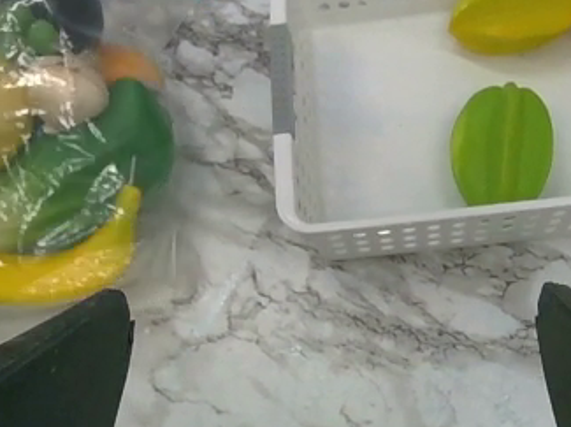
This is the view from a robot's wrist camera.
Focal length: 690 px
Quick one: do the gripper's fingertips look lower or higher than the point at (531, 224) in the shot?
lower
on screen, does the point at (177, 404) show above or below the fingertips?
below
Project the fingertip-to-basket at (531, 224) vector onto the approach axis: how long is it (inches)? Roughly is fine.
7 inches
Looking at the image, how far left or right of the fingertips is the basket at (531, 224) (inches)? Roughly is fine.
right 4 inches
